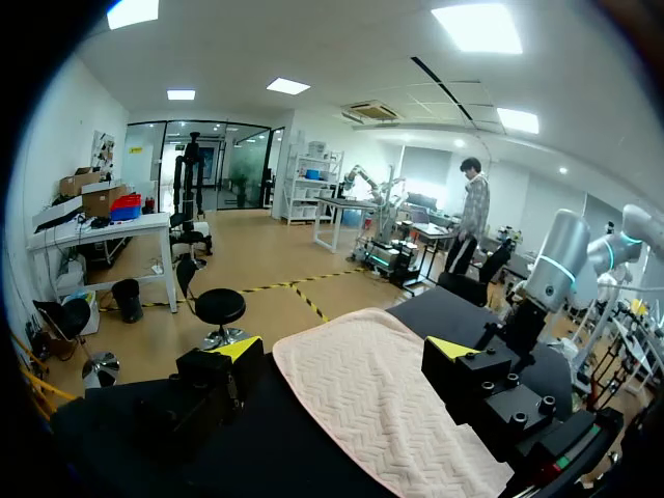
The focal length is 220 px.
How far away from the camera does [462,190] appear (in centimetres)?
453.1

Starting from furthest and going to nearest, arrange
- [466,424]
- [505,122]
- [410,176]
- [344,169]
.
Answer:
[410,176] → [344,169] → [505,122] → [466,424]

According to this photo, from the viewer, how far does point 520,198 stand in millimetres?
3323

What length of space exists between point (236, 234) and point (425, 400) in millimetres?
3617

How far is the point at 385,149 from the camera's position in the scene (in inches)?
210.49

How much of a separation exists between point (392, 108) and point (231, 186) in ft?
12.902

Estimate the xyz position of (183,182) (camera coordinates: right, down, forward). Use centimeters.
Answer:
(-201.7, -97.5, 213.9)

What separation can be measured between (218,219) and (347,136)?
11.243ft

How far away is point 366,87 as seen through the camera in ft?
8.083

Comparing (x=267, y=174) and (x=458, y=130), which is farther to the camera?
(x=267, y=174)

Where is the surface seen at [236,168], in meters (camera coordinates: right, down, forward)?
(-2.519, -2.151, 4.502)

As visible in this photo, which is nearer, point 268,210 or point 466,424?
point 466,424

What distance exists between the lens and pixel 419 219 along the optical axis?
2.481 meters

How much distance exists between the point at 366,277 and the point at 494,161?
4.025 metres

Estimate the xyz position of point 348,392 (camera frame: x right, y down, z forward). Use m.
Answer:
(0.012, 0.243, 0.345)

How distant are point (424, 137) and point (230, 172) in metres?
4.485

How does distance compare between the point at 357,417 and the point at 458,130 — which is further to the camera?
the point at 458,130

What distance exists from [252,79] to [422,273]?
3.921 metres

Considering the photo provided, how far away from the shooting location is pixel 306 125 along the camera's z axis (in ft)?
13.012

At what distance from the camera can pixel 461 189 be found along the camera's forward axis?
4.551 meters

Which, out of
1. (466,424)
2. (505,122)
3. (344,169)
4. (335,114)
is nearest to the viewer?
(466,424)

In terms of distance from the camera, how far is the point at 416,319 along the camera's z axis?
0.621m

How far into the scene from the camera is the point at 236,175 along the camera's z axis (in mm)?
4579
